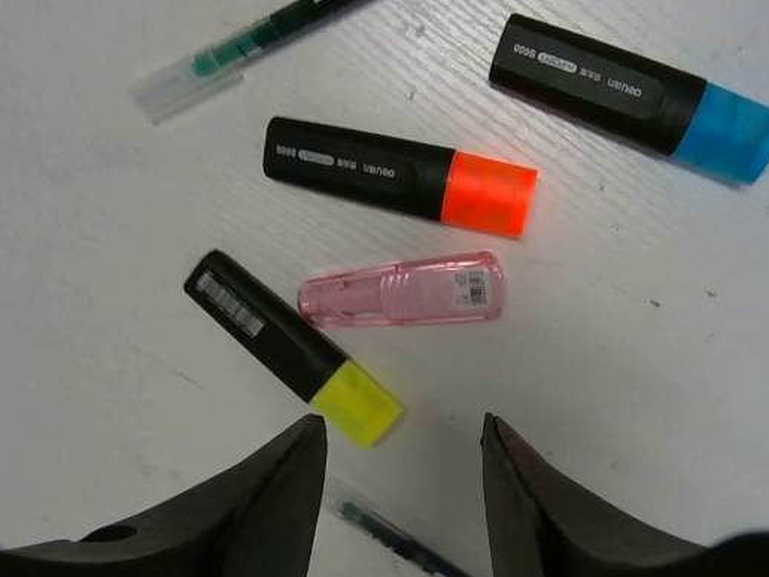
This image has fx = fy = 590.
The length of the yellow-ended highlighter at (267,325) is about 104 millimetres.
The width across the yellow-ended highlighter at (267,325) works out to 25 millimetres.
